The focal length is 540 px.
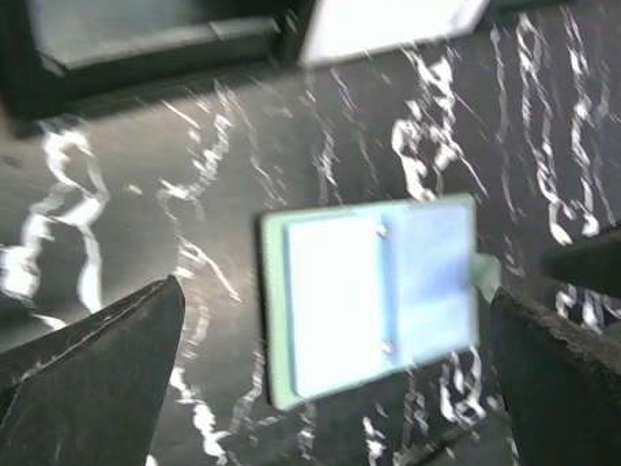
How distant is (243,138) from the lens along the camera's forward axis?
0.882 feet

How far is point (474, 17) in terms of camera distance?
11.86 inches

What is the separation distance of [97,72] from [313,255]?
14.4 cm

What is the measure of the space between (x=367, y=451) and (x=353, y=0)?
255mm

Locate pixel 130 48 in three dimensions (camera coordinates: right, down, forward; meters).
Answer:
(-0.065, -0.067, 0.195)

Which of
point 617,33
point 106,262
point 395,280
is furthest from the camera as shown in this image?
point 617,33

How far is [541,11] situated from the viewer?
1.275ft

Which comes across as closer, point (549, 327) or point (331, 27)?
point (549, 327)

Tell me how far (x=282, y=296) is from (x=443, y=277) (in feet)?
0.385

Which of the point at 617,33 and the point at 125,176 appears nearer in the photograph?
the point at 125,176

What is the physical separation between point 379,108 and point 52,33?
0.173m

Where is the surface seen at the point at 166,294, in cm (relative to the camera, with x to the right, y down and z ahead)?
(-3.6, 1.6, 13.7)

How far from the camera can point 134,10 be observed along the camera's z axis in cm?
23.5

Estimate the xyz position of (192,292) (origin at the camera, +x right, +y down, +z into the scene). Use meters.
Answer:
(-0.056, 0.028, 0.261)

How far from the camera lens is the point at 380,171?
31.7 centimetres

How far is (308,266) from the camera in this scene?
0.292 metres

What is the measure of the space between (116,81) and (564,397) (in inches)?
7.19

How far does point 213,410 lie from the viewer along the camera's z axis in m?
0.270

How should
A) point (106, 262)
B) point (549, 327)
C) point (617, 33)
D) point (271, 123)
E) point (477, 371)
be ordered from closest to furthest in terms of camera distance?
1. point (549, 327)
2. point (106, 262)
3. point (271, 123)
4. point (477, 371)
5. point (617, 33)

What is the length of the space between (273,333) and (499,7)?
242 mm

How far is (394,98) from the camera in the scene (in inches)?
12.55

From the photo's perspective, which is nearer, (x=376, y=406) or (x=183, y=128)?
(x=183, y=128)

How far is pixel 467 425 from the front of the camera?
37.6cm
